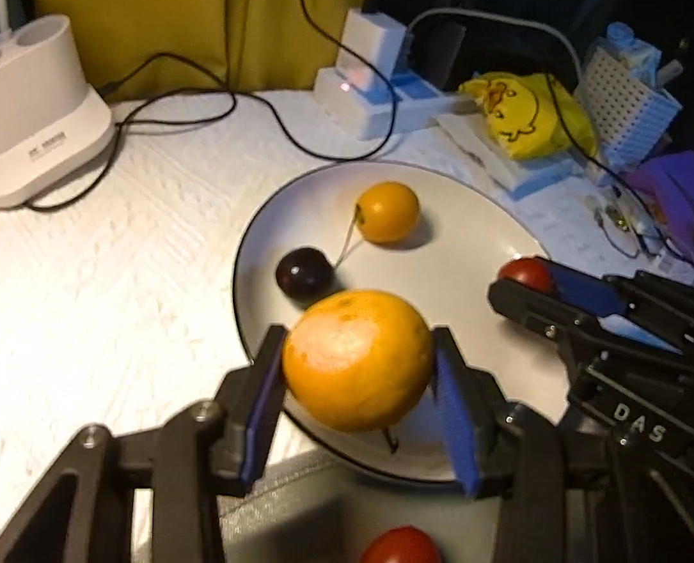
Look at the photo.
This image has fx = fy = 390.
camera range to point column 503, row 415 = 3.1 inches
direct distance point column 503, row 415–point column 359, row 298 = 1.9 inches
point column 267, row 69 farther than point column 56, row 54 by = 4.7 inches
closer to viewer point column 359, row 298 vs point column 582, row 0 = point column 359, row 298
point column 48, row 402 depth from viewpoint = 5.0 inches
